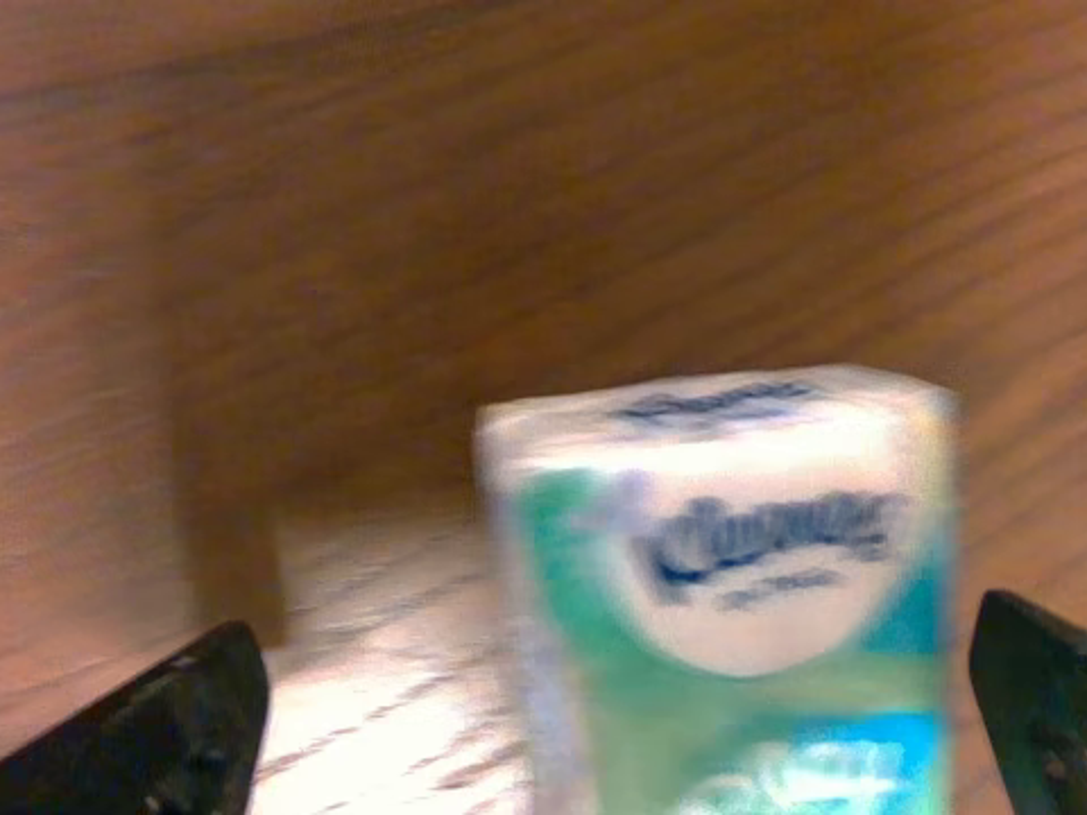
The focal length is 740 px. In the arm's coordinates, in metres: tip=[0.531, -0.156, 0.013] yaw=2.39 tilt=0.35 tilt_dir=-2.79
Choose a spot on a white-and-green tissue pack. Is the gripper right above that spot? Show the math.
White-and-green tissue pack: at (725, 505)
Where the gripper would land: (598, 673)
Error right in the picture: about 0.011 m
Error up in the picture: about 0.027 m
Picture right, in the arm's axes = (cos(yaw), sin(yaw)) = (cos(2.39), sin(2.39)) = (-0.731, 0.683)
Picture up, in the arm's axes = (-sin(yaw), cos(yaw)) = (-0.683, -0.731)
Move = error right * picture right + error up * picture up = 0.011 * (-0.731, 0.683) + 0.027 * (-0.683, -0.731) = (-0.026, -0.012) m
Goal = tip + move = (0.531, -0.156) + (-0.026, -0.012) = (0.505, -0.168) m
Length of the move = sqrt((-0.026)^2 + (-0.012)^2) = 0.029 m
Lined up (within 0.02 m)? 0.029 >= 0.02, so no
